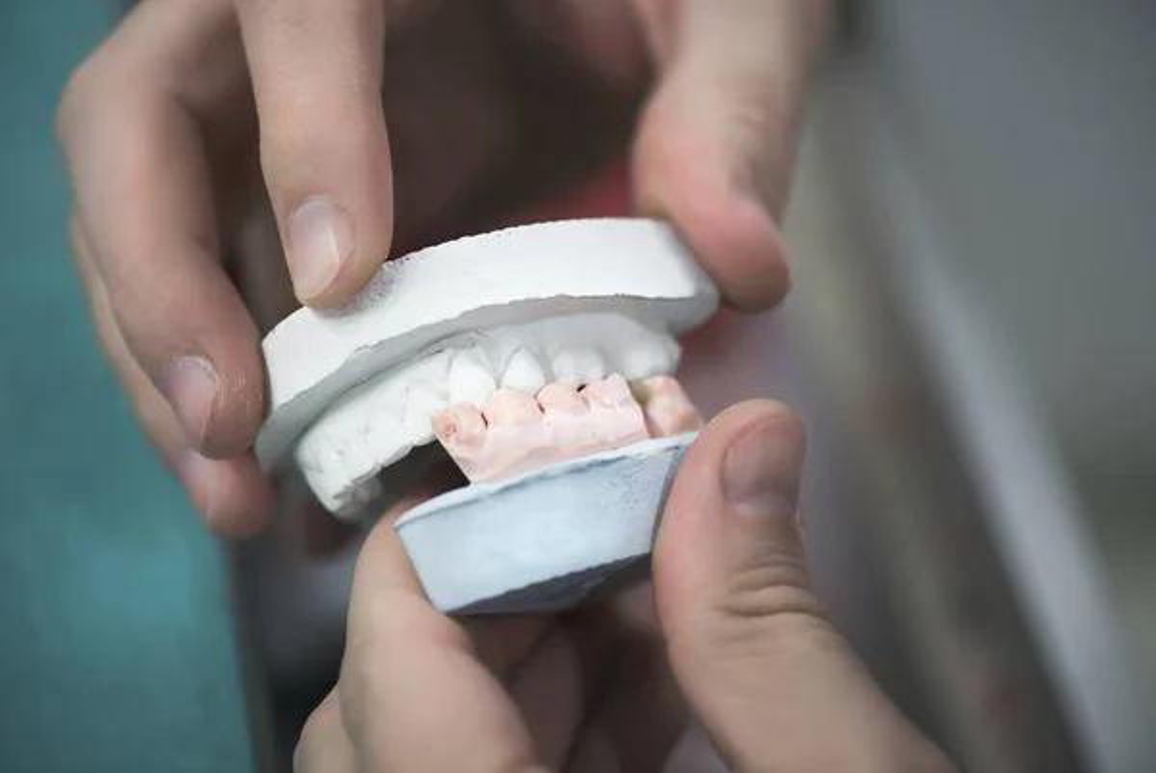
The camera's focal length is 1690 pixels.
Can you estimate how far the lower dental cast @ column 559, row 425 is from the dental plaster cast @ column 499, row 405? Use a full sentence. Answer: As the crow flies, the dental plaster cast @ column 499, row 405 to the lower dental cast @ column 559, row 425 is 8mm.
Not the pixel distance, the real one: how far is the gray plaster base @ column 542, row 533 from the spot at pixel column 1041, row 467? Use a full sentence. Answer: From the gray plaster base @ column 542, row 533 to the spot at pixel column 1041, row 467 it is 130mm.
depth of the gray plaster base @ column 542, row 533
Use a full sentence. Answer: The z-distance from the camera to the gray plaster base @ column 542, row 533 is 220mm.
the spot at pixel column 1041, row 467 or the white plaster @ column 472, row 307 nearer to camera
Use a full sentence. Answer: Measured from the camera, the closer of the spot at pixel column 1041, row 467 and the white plaster @ column 472, row 307 is the white plaster @ column 472, row 307.
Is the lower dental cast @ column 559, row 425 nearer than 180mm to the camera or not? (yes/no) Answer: No.
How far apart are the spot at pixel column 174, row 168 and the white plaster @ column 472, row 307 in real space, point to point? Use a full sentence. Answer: The spot at pixel column 174, row 168 and the white plaster @ column 472, row 307 sit about 99mm from each other.
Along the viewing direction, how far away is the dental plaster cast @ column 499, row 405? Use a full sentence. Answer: The distance from the camera to the dental plaster cast @ column 499, row 405 is 224mm.
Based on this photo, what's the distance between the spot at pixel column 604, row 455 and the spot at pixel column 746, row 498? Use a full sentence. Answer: The real-world distance between the spot at pixel column 604, row 455 and the spot at pixel column 746, row 498 is approximately 25mm.
